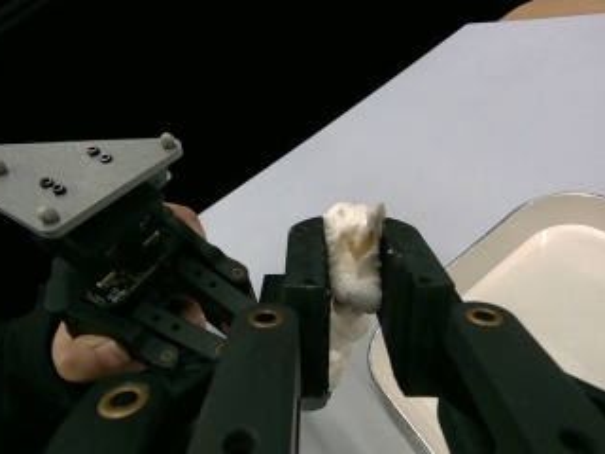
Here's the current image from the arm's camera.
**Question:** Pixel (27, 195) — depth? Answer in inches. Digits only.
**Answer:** 6.0

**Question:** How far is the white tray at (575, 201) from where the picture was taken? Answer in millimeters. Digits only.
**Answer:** 215

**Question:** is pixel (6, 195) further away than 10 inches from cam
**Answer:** no

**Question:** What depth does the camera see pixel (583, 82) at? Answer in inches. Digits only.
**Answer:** 12.5

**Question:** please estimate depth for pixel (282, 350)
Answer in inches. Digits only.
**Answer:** 2.4

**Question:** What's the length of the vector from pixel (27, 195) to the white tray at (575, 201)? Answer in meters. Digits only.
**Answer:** 0.255

